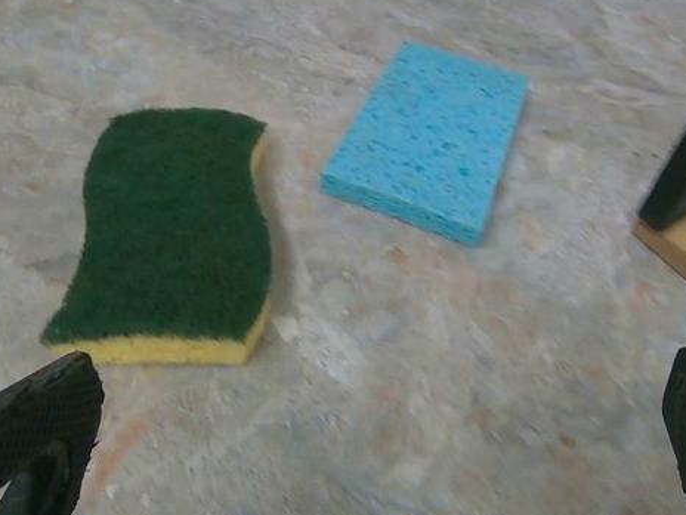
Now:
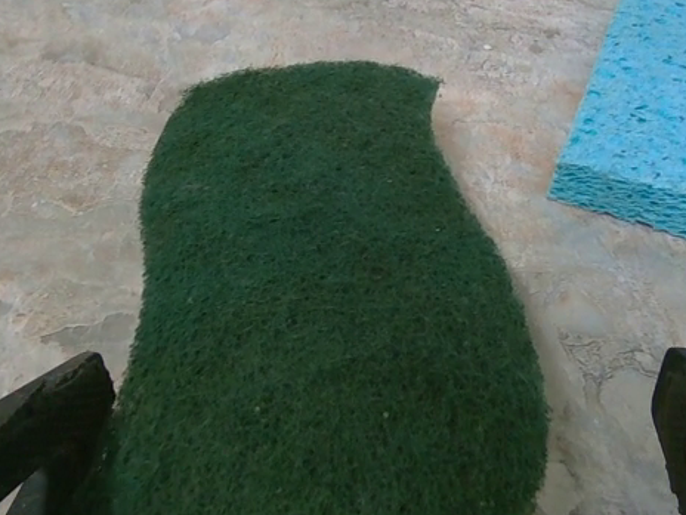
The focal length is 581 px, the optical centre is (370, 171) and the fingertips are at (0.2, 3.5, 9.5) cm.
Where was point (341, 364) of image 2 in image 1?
[177, 270]
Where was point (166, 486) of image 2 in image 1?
[95, 312]
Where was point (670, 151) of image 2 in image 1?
[380, 168]
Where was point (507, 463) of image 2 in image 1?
[241, 311]
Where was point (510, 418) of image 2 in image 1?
[248, 295]
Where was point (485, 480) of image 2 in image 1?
[230, 316]
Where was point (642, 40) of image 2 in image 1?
[390, 96]
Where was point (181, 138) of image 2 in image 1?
[107, 151]
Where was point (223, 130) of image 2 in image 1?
[132, 149]
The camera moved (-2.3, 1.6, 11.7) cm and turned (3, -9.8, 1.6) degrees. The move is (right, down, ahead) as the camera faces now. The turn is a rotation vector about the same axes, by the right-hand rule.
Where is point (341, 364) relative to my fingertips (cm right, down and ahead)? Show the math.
Match in image 1: (177, 270)
Lens distortion: small
With the camera's turn undone = (177, 270) rotated by (-3, 9.8, -1.6) degrees = (284, 301)
Disparity in y = 301 - 364 = -63 px
Pixels from centre = 301 - 171 = 130 px
Depth = (focal length * move down - pixels from centre * move ahead) / disparity = (581 * 1.6 - 130 * 11.7) / (-63) = (929.6 - 1521) / (-63) = -591.4 / (-63) = 9.4 cm
Right of the camera = (x - centre x) * depth / focal length = (341 - 370) * 9.4 / 581 = -0.5 cm
Down from the camera = (y - centre y) * depth / focal length = (364 - 171) * 9.4 / 581 = 3.1 cm
From the fingertips = (right, down, depth) - fingertips = (-0.5, 3.1, 9.4) - (0.2, 3.5, 9.5) = (-0.7, -0.4, -0.1) cm
Would the fingertips close on that exact spot? yes
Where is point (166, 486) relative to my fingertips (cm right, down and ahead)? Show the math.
Match in image 1: (95, 312)
Lens distortion: small
With the camera's turn undone = (95, 312) rotated by (-3, 9.8, -1.6) degrees = (210, 341)
Disparity in y = 341 - 486 = -145 px
Pixels from centre = 341 - 171 = 170 px
Depth = (focal length * move down - pixels from centre * move ahead) / disparity = (581 * 1.6 - 170 * 11.7) / (-145) = (929.6 - 1989) / (-145) = -1059.4 / (-145) = 7.3 cm
Right of the camera = (x - centre x) * depth / focal length = (166 - 370) * 7.3 / 581 = -2.6 cm
Down from the camera = (y - centre y) * depth / focal length = (486 - 171) * 7.3 / 581 = 4.0 cm
From the fingertips = (right, down, depth) - fingertips = (-2.6, 4.0, 7.3) - (0.2, 3.5, 9.5) = (-2.8, 0.5, -2.2) cm
Would the fingertips close on that exact spot? maybe
